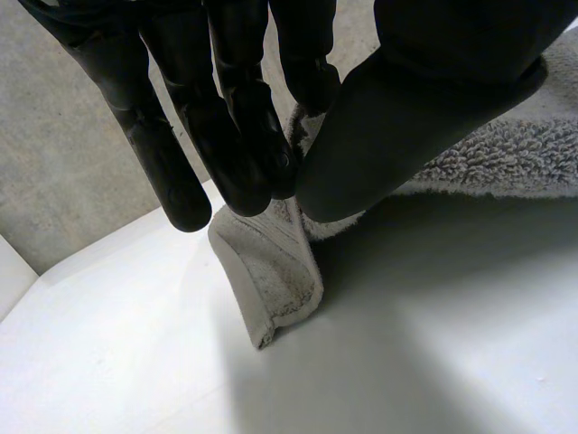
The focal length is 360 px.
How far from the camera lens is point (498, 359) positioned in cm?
15.3

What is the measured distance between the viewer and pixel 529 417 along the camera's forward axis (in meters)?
0.130

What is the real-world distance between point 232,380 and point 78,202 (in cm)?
56.9

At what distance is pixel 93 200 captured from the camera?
2.106ft

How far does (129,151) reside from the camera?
2.087 feet

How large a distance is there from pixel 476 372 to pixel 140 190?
63.5 cm

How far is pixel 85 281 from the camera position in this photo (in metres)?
0.483

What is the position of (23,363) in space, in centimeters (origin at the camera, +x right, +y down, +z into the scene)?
(-26.3, 14.2, 34.8)

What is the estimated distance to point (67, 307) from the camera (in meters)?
0.429

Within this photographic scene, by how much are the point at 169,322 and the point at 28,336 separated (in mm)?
238

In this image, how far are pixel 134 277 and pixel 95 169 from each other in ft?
1.028

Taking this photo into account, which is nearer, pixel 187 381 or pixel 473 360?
pixel 473 360

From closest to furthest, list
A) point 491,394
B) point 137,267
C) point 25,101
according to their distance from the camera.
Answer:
point 491,394
point 137,267
point 25,101

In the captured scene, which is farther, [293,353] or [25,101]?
[25,101]

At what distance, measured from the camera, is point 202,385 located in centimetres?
21.0

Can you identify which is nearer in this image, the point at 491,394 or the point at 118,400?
the point at 491,394

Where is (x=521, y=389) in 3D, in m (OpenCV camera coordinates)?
(0.091, 0.067, 0.139)

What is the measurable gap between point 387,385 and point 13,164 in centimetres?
68.6

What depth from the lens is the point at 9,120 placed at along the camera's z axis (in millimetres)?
571

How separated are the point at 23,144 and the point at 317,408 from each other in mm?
657

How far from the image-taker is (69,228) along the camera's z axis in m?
0.644

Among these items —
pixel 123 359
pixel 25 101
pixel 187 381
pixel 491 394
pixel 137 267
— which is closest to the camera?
pixel 491 394

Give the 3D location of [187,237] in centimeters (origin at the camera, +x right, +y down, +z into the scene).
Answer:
(-13.1, 2.2, 45.2)
